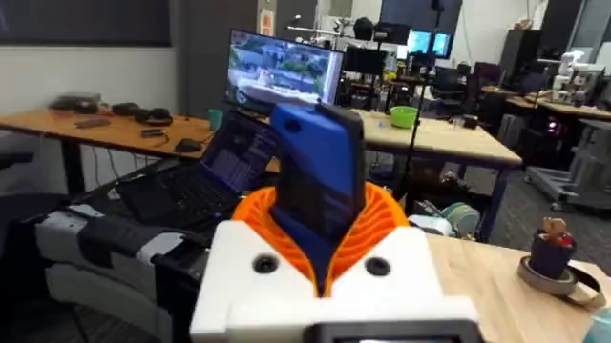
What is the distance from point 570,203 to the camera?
11.658 ft

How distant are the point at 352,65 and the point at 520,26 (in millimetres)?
2932

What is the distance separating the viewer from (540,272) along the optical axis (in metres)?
0.737

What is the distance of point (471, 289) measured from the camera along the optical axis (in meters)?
0.709

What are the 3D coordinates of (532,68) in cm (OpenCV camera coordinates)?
(379.3, -169.3, 594.5)

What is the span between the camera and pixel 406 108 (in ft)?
9.427

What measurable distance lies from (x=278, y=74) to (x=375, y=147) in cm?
100.0

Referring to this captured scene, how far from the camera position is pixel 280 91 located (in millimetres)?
1642

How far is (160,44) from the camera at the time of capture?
3.155 meters

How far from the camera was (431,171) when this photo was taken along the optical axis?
274.4 cm

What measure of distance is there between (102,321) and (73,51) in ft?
5.601

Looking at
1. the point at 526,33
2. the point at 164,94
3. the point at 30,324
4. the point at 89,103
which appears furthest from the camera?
the point at 526,33

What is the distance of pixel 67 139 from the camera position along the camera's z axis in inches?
65.63

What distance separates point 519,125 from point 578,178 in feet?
5.014

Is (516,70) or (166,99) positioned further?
(516,70)

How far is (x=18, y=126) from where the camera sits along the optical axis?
174.7 cm

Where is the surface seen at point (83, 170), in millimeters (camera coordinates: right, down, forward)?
(-1636, 21, 2528)

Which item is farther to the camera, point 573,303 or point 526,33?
point 526,33

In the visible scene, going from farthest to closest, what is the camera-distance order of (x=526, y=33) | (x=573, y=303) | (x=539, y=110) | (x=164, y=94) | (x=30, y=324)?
(x=526, y=33) > (x=539, y=110) > (x=164, y=94) > (x=30, y=324) > (x=573, y=303)

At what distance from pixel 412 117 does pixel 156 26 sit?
92.13 inches

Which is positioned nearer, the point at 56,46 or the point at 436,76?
the point at 56,46

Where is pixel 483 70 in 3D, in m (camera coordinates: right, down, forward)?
(2.978, -1.652, 5.979)

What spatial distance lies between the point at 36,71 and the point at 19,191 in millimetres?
716
